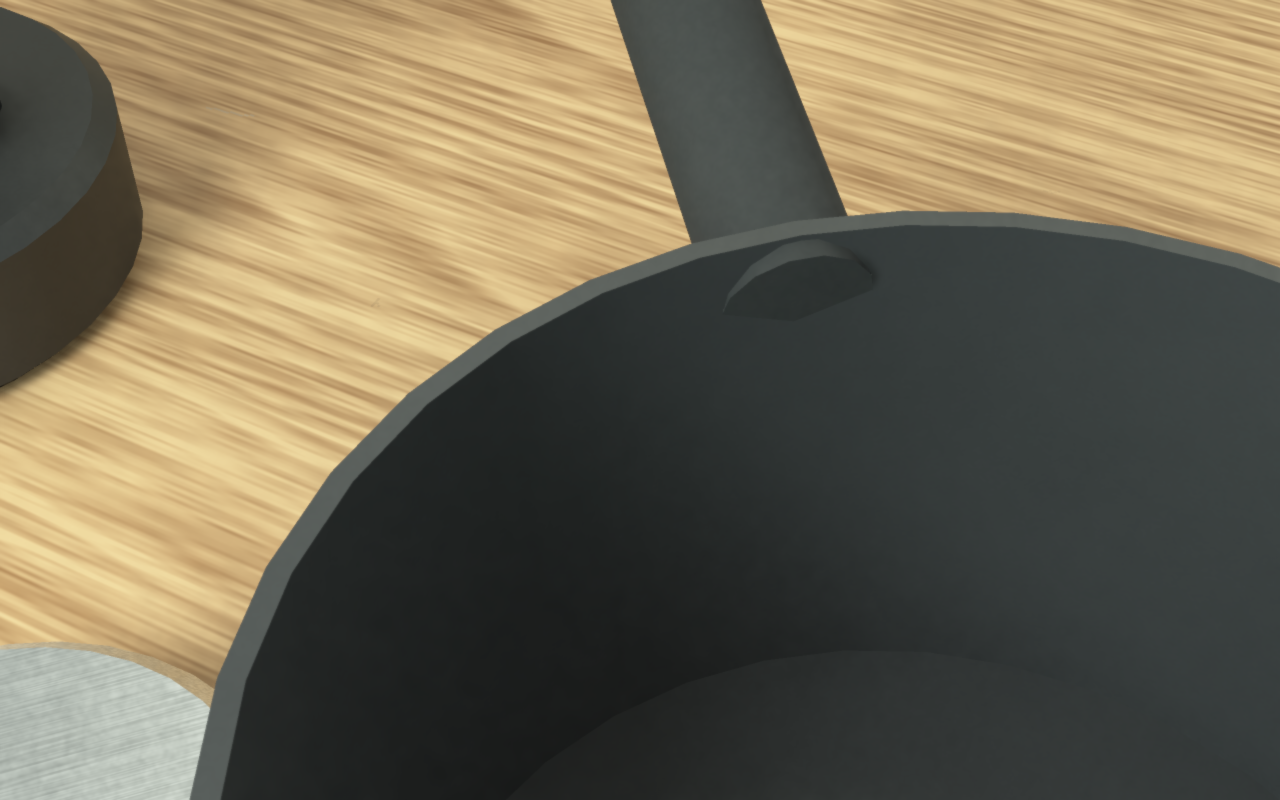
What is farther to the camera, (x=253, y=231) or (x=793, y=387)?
(x=253, y=231)

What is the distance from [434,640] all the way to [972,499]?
0.287 ft

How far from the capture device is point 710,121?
0.785 feet

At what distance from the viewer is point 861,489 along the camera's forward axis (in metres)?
0.263

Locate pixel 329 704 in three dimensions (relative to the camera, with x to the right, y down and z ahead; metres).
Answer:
(-0.037, 0.036, 0.204)

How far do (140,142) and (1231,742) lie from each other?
0.266 meters

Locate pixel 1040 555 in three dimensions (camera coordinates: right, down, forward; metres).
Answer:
(0.063, 0.024, 0.269)

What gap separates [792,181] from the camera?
0.761ft

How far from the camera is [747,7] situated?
0.253 m

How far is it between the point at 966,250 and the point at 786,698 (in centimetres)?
9.0

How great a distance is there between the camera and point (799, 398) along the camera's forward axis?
0.247 metres

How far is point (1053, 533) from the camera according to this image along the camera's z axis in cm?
26.5

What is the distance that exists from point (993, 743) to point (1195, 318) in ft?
0.276

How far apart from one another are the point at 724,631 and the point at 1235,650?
79 mm

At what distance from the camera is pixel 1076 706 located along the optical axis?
0.928 ft

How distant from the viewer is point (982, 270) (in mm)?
232

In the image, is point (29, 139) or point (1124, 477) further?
point (29, 139)

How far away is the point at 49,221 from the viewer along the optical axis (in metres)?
0.324

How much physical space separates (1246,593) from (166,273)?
0.225 meters

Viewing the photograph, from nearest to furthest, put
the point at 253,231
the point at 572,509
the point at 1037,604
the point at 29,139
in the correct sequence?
the point at 572,509
the point at 1037,604
the point at 29,139
the point at 253,231

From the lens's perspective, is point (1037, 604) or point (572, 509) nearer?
point (572, 509)

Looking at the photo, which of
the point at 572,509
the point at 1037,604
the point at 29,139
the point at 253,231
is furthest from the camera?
the point at 253,231

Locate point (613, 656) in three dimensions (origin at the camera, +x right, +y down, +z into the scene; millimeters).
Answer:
(-4, 40, 270)
